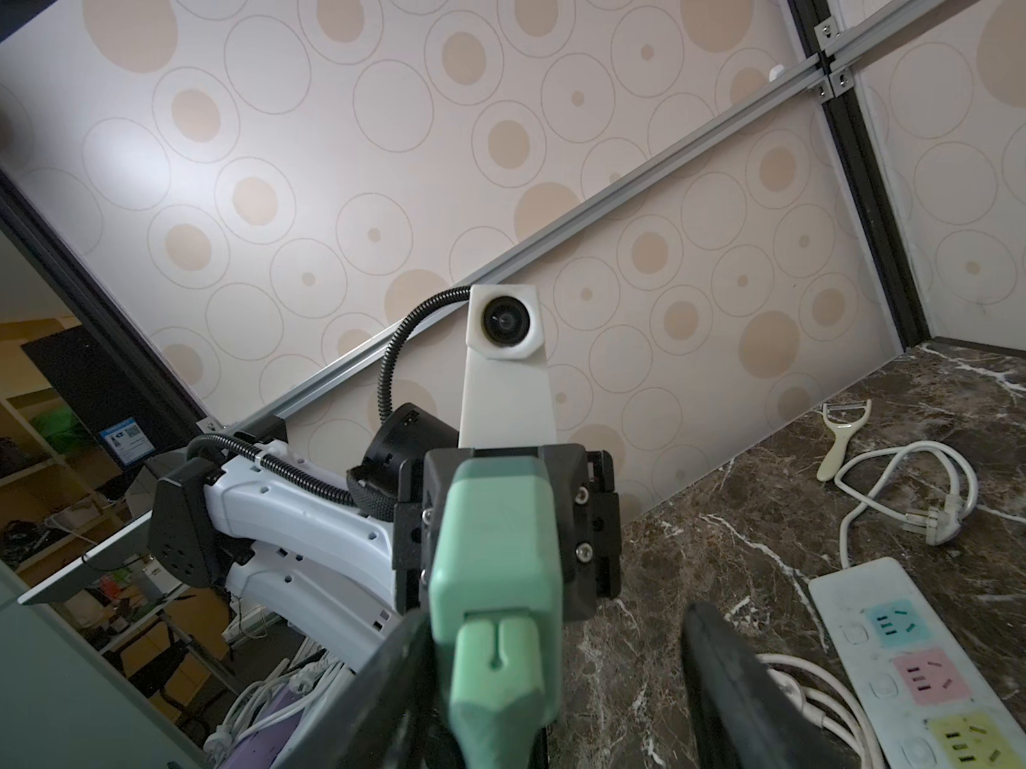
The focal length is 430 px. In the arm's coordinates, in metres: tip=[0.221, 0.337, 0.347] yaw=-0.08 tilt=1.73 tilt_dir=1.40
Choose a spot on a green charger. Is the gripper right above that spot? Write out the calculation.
Green charger: pixel (492, 532)
Spot straight below the gripper: (556, 627)
Offset right in the picture ≈ -0.001 m
Offset up in the picture ≈ 0.001 m
Picture right, in the arm's axes = (cos(yaw), sin(yaw)) = (cos(-0.08), sin(-0.08)) = (0.997, -0.080)
Picture up, in the arm's axes = (-sin(yaw), cos(yaw)) = (0.080, 0.997)
Move = offset right × picture right + offset up × picture up = -0.001 × (0.997, -0.080) + 0.001 × (0.080, 0.997) = (-0.001, 0.001) m
New position = tip + move = (0.221, 0.337) + (-0.001, 0.001) = (0.220, 0.338) m
Distance to move = √((-0.001)² + 0.001²) = 0.001 m
Lined up (within 0.02 m)? 0.001 < 0.02, so yes
